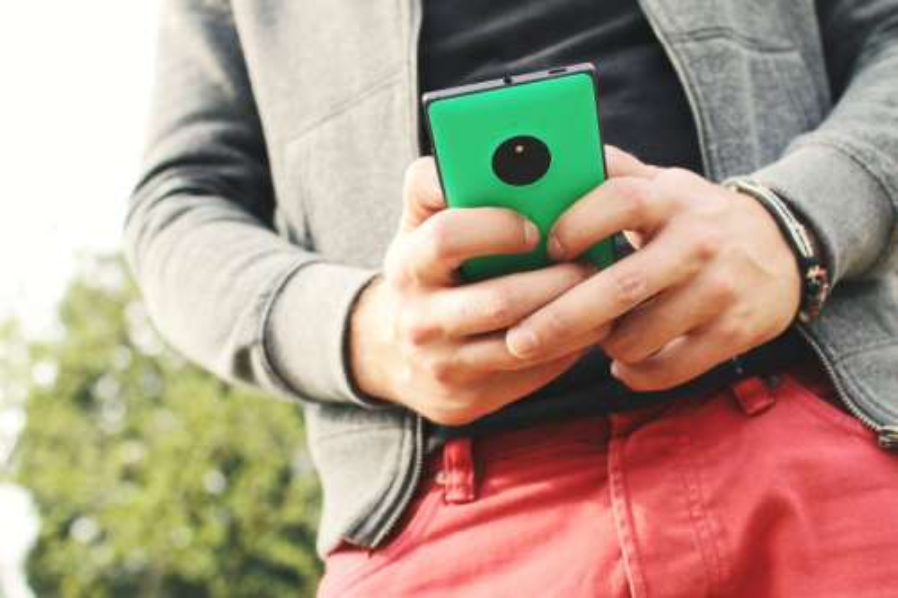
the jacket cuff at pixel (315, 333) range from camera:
72.7 cm
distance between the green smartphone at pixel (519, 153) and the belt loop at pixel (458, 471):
18.1 cm
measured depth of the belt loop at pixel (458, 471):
72.5 cm
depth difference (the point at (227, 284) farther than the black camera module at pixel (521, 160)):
15.1 cm
